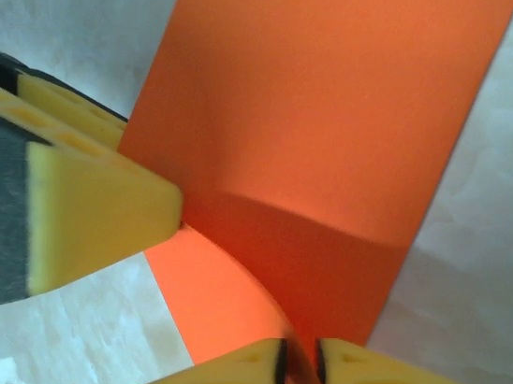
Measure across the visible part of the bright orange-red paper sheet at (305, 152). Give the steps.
Real span ~ 10.0 cm
Endpoints: (145, 83), (427, 206)
Span in pixels = sqrt((427 - 145)**2 + (206 - 83)**2) = 308 px
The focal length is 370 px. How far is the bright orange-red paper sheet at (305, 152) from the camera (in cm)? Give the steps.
Distance from the camera = focal length * real span / span in pixels = 370 * 10.0 / 308 = 12.0 cm
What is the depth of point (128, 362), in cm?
18.7
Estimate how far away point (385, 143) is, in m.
0.109
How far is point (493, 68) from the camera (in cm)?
9.9
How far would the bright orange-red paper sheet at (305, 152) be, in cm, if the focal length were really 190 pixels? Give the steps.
Distance from the camera = focal length * real span / span in pixels = 190 * 10.0 / 308 = 6.2 cm
